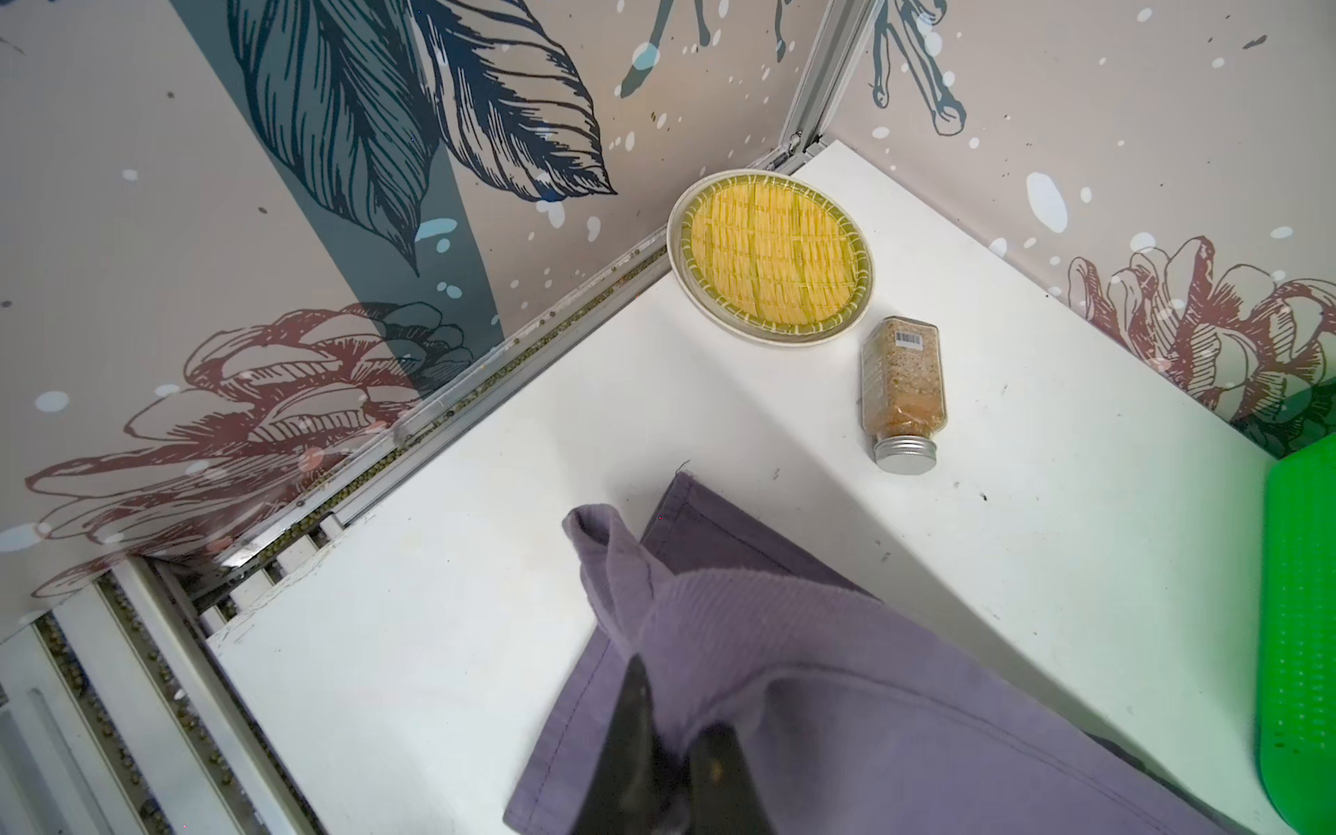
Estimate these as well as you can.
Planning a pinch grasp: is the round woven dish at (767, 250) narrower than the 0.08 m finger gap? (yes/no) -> No
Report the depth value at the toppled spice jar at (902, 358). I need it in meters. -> Roughly 0.370 m
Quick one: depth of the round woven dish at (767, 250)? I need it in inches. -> Roughly 17.7 in
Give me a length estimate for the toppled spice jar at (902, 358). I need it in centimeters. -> Roughly 11.9 cm
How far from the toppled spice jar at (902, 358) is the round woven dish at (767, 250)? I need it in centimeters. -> Roughly 15.9 cm
